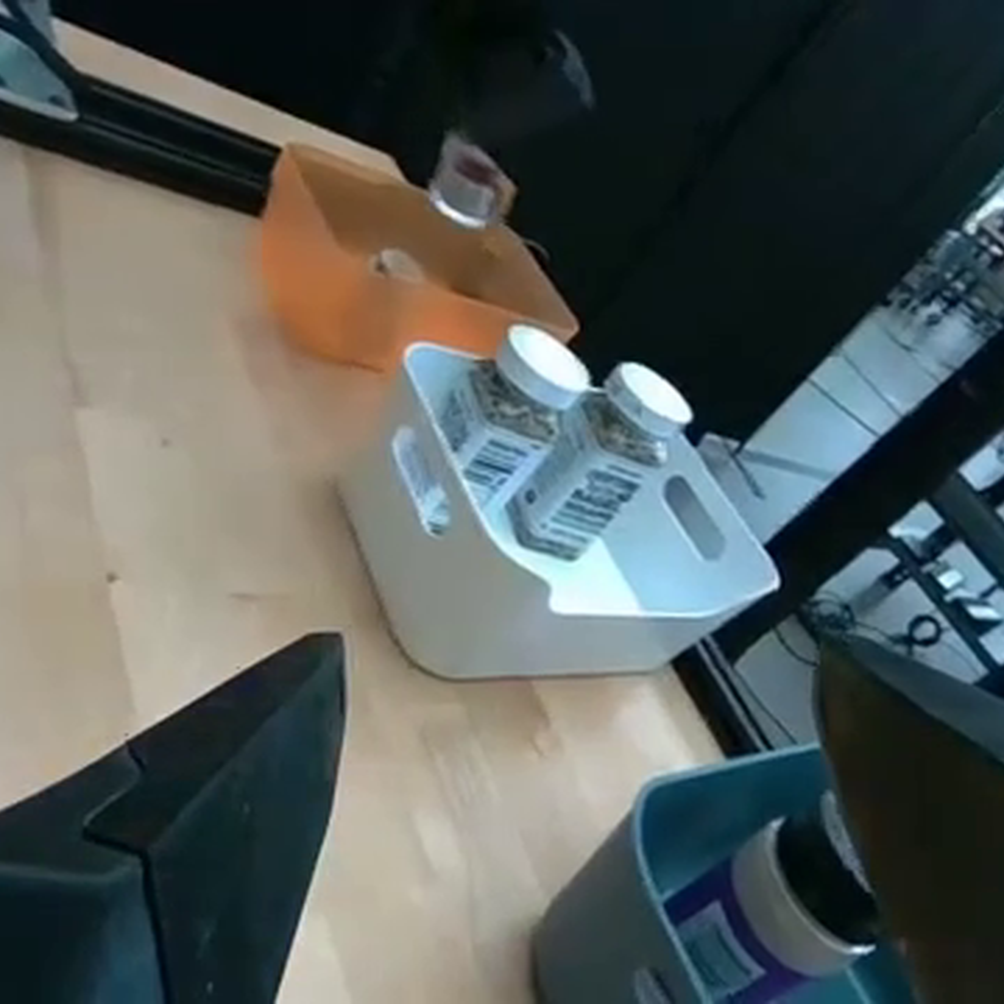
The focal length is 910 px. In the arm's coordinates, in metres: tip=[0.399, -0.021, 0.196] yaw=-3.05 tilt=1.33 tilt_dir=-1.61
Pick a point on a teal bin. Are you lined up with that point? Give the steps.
Teal bin: pixel (606, 938)
Going straight down, the gripper lands: below the image
Gap right in the image ≈ 0.118 m
Gap up in the image ≈ 0.071 m
Image right, in the arm's axes = (cos(yaw), sin(yaw)) = (cos(-3.05), sin(-3.05)) = (-0.996, -0.091)
Image up, in the arm's axes = (-sin(yaw), cos(yaw)) = (0.091, -0.996)
Move = gap right · image right + gap up · image up = 0.118 · (-0.996, -0.091) + 0.071 · (0.091, -0.996) = (-0.111, -0.081) m
Goal = tip + move = (0.399, -0.021) + (-0.111, -0.081) = (0.288, -0.102) m
Length of the move = √((-0.111)² + (-0.081)²) = 0.137 m
Lined up (within 0.02 m)? 0.137 ≥ 0.02, so no
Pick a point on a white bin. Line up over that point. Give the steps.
White bin: pixel (500, 612)
Going straight down, the gripper lands: below the image
Gap right in the image ≈ 0.075 m
Gap up in the image ≈ 0.191 m
Image right, in the arm's axes = (cos(yaw), sin(yaw)) = (cos(-3.05), sin(-3.05)) = (-0.996, -0.091)
Image up, in the arm's axes = (-sin(yaw), cos(yaw)) = (0.091, -0.996)
Move = gap right · image right + gap up · image up = 0.075 · (-0.996, -0.091) + 0.191 · (0.091, -0.996) = (-0.057, -0.197) m
Goal = tip + move = (0.399, -0.021) + (-0.057, -0.197) = (0.342, -0.218) m
Length of the move = √((-0.057)² + (-0.197)²) = 0.205 m
Lined up before the move (within 0.02 m)? 0.205 ≥ 0.02, so no
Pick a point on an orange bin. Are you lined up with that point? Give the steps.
Orange bin: pixel (322, 266)
Going straight down, the gripper lands: below the image
Gap right in the image ≈ -0.041 m
Gap up in the image ≈ 0.398 m
Image right, in the arm's axes = (cos(yaw), sin(yaw)) = (cos(-3.05), sin(-3.05)) = (-0.996, -0.091)
Image up, in the arm's axes = (-sin(yaw), cos(yaw)) = (0.091, -0.996)
Move = gap right · image right + gap up · image up = -0.041 · (-0.996, -0.091) + 0.398 · (0.091, -0.996) = (0.077, -0.393) m
Goal = tip + move = (0.399, -0.021) + (0.077, -0.393) = (0.476, -0.414) m
Length of the move = √(0.077² + (-0.393)²) = 0.400 m
Lined up (within 0.02 m)? 0.400 ≥ 0.02, so no
